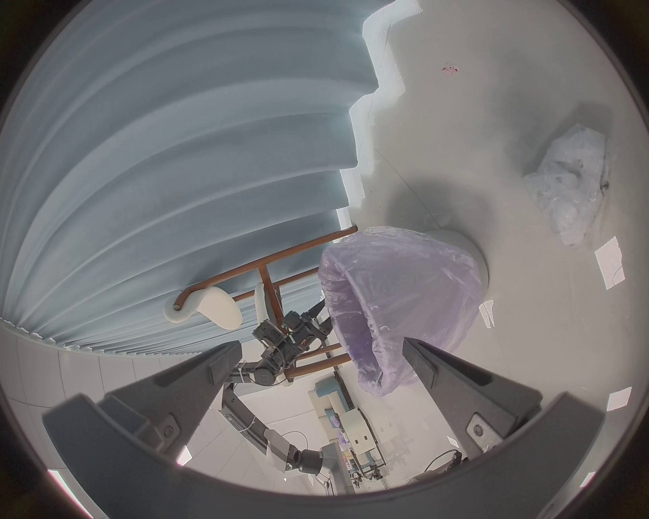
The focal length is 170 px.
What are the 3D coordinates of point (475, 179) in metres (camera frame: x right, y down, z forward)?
(0.236, -0.125, 0.202)

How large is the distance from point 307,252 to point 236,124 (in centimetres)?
62.7

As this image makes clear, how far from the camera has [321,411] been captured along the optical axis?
322.3 cm

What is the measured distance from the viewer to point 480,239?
227 mm

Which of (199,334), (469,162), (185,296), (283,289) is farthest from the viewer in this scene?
(199,334)

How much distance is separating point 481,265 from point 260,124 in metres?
0.534

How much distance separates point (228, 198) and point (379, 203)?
0.451 m

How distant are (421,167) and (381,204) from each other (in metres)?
0.182

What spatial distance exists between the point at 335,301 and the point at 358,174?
1.388 feet

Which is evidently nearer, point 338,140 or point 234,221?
point 338,140

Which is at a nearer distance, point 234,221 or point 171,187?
point 171,187

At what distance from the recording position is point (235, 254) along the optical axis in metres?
0.670

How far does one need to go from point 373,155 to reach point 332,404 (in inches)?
173.34

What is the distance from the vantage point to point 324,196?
577 millimetres

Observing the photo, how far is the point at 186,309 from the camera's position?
44.6 cm

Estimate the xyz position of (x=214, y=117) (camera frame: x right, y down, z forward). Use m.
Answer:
(-0.224, -0.292, 0.257)

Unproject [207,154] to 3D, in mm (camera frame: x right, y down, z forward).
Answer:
(-263, -239, 311)

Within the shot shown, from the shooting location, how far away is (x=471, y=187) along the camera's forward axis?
0.214m

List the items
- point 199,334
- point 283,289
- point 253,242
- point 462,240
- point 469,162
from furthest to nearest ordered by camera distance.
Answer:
point 199,334, point 283,289, point 253,242, point 462,240, point 469,162

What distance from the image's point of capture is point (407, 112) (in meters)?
0.261

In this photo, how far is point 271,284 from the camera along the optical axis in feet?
2.084

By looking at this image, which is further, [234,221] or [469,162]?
[234,221]

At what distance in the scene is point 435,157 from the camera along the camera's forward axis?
25.8cm
